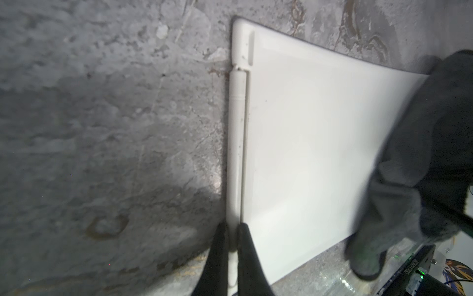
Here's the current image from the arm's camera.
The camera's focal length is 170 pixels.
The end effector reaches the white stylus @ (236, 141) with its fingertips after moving 0.1 cm to the right, 5.4 cm up and 0.5 cm forward.
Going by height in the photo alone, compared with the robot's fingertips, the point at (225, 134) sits higher.
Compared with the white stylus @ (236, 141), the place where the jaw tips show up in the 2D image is lower.
